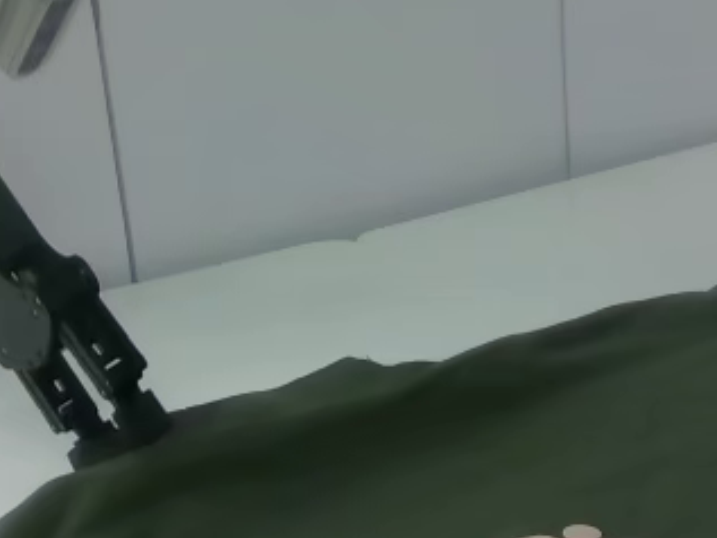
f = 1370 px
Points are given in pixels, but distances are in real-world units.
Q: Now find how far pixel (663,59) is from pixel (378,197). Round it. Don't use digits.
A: Twenty-nine centimetres.
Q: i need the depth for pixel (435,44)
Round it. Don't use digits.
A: One hundred six centimetres.
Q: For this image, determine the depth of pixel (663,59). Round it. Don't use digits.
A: One hundred seventeen centimetres.
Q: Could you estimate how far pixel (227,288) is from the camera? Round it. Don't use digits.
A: Ninety centimetres.
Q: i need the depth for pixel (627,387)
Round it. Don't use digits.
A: Sixty-four centimetres.
